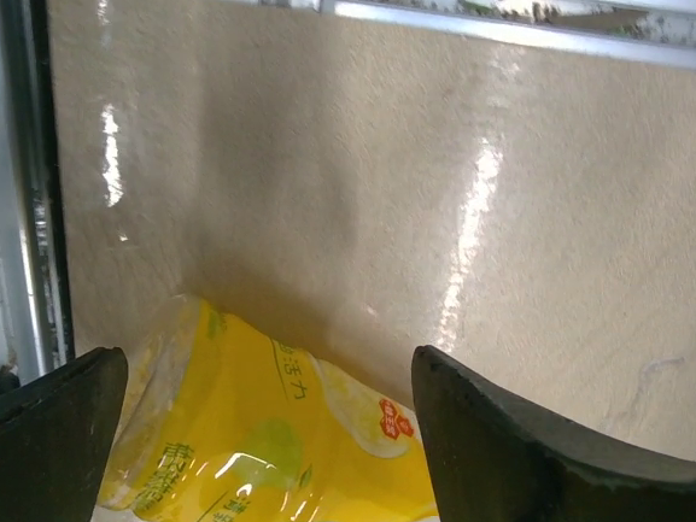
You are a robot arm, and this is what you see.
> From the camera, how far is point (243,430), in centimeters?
14.6 cm
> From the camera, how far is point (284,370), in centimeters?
16.6 cm
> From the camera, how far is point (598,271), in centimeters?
19.5 cm
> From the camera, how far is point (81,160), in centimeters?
15.7 cm
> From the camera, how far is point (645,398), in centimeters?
22.7 cm
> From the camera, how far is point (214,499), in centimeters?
13.9 cm
